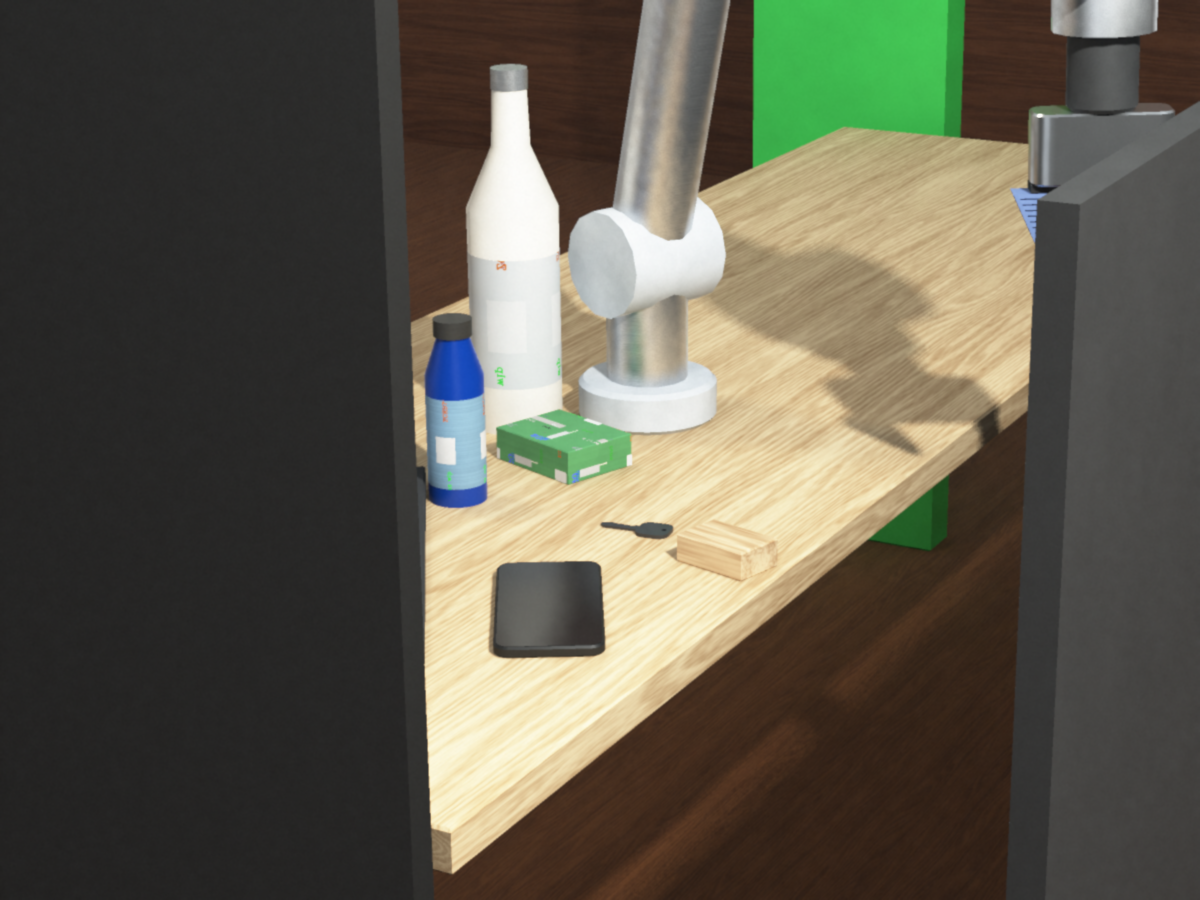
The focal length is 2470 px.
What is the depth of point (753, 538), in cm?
176.0
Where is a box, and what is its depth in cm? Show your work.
Pixel: (564, 446)
Endpoints: (502, 425), (624, 467)
Size in the image = √((624 - 502)² + (467 - 425)²) = 129 px
Physical size ≈ 10.5 cm
Distance = focal length × physical size / size in the image = 2470 × 10.5 / 129 = 201.0 cm
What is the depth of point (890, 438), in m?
2.033
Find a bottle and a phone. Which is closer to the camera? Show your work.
Bottle: pixel (455, 416), depth ≈ 186.7 cm
Phone: pixel (549, 610), depth ≈ 167.6 cm
Depths: 167.6 < 186.7
Closer: phone
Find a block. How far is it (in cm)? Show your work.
Pixel: (727, 550)
Endpoints: (678, 534), (776, 565)
Size in the image = √((776 - 678)² + (565 - 534)²) = 103 px
Physical size ≈ 7.3 cm
Distance = focal length × physical size / size in the image = 2470 × 7.3 / 103 = 175.1 cm
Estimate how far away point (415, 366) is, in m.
2.243
